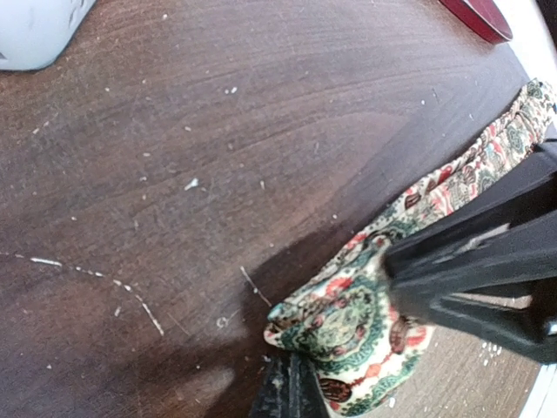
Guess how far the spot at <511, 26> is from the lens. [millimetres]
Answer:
370
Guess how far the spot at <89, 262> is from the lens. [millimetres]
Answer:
83
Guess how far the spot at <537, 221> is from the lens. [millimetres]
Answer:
68
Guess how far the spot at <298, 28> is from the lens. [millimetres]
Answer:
145
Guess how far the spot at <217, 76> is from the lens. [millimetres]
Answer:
118
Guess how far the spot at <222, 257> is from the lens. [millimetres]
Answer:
102
